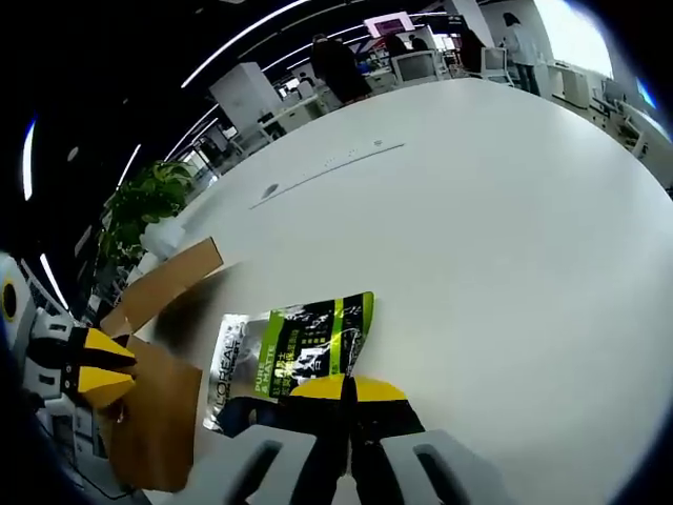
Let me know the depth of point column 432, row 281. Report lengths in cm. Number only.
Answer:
14.1
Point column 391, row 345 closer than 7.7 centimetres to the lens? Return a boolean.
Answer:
false
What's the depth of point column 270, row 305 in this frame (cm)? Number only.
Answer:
19.6
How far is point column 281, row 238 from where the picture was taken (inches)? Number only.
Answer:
10.2
